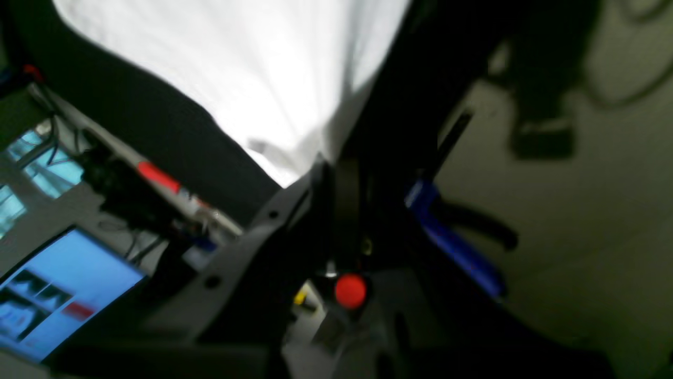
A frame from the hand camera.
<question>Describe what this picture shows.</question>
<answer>A tilted, blurry view shows a dark gripper at a white, cloth-like item on a black surface, with a glowing screen at the lower left, a blue-and-black object on the right and a pale floor.</answer>
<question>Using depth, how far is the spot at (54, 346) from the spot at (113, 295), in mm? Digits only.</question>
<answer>190</answer>
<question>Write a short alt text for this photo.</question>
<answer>A blurry, tilted close-up of a dark gripper against white material, with a cluttered room behind it.</answer>
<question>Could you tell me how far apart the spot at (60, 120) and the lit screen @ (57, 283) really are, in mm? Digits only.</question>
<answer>444</answer>
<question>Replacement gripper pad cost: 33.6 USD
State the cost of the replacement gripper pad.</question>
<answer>33.6 USD</answer>
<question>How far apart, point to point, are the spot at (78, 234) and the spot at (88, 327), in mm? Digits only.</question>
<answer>342</answer>
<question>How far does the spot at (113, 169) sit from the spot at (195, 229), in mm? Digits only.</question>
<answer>181</answer>
